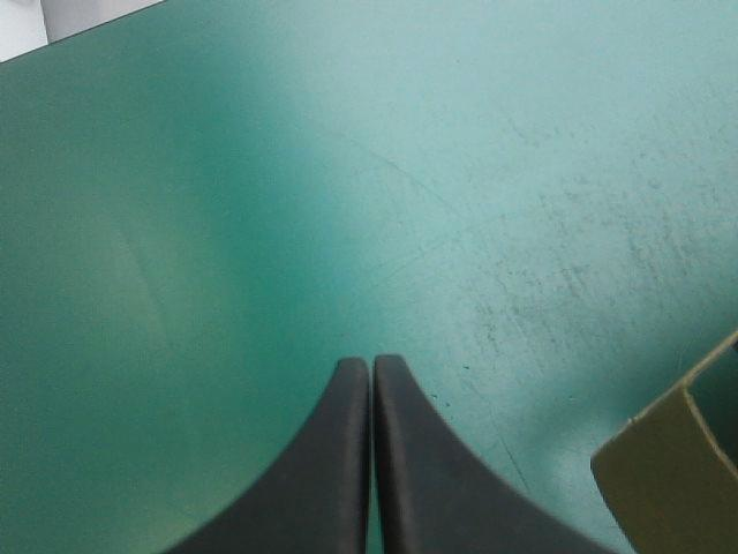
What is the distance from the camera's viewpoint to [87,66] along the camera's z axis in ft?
1.717

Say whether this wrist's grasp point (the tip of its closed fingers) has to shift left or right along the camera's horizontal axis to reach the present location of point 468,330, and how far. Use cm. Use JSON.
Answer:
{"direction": "right", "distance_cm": 7.2}

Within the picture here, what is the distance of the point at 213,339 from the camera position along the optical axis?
16.61 inches

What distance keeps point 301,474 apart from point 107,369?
0.399 metres

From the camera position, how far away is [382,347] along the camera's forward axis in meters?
0.404

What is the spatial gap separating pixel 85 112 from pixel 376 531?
0.416 metres

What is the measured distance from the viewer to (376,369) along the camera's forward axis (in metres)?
0.108

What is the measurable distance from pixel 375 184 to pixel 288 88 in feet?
0.393

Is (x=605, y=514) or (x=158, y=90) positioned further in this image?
(x=158, y=90)

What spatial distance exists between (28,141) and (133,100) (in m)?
0.098

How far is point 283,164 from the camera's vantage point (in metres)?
0.463

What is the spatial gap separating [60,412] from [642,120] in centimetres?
48.1

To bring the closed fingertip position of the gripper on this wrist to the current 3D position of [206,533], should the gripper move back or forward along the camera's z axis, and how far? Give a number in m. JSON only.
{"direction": "back", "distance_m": 0.058}

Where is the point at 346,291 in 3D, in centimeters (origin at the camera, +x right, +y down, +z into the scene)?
(-1.3, 3.2, 42.1)

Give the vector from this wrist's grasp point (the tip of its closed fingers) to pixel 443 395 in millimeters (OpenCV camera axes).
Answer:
(52, 68, 268)

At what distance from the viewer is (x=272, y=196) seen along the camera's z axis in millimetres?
455

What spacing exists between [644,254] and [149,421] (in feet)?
1.206

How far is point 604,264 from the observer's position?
40.2 cm

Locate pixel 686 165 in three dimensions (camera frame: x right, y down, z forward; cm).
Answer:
(23.3, -6.0, 41.6)

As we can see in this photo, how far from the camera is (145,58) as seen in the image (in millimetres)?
517

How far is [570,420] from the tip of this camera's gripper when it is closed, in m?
0.296

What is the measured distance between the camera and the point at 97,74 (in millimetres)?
519

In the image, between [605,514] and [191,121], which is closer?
[605,514]

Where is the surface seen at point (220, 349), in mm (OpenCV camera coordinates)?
(-105, 74, 419)
